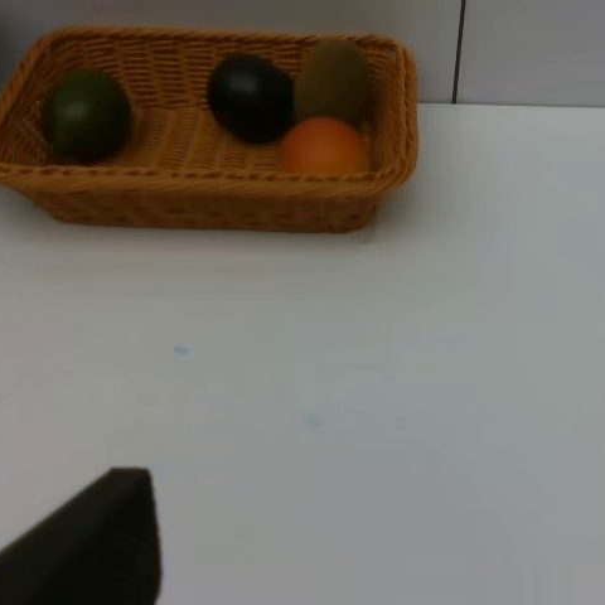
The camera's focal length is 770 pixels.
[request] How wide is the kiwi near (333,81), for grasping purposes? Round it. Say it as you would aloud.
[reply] Two inches
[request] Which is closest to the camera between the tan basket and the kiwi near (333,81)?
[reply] The tan basket
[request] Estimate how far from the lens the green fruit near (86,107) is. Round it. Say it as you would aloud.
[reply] Twenty-two inches
